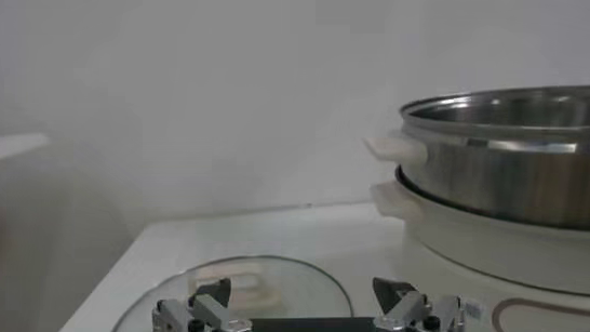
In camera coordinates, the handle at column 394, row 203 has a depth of 36 centimetres.
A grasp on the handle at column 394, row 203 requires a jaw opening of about 3 centimetres.
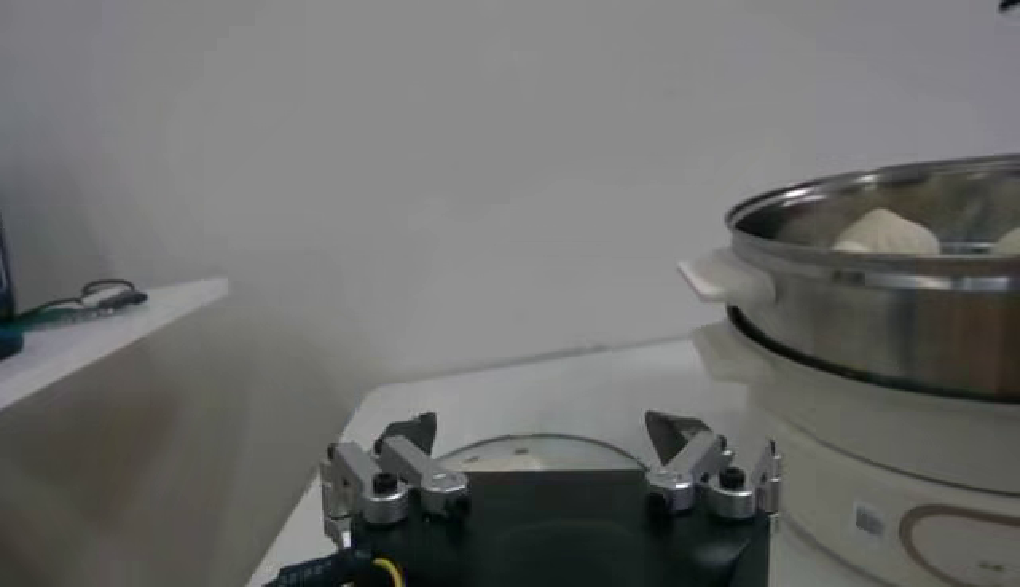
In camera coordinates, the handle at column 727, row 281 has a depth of 35 centimetres.
